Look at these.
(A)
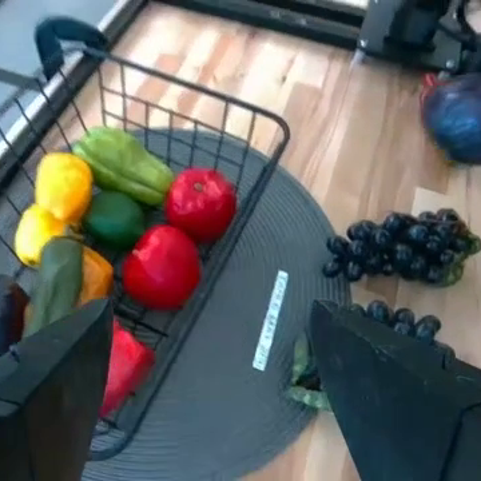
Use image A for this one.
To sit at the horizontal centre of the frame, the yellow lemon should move right.
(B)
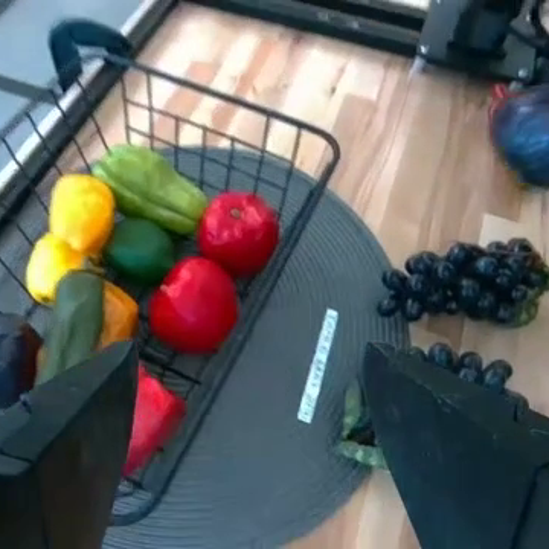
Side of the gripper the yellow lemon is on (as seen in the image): left
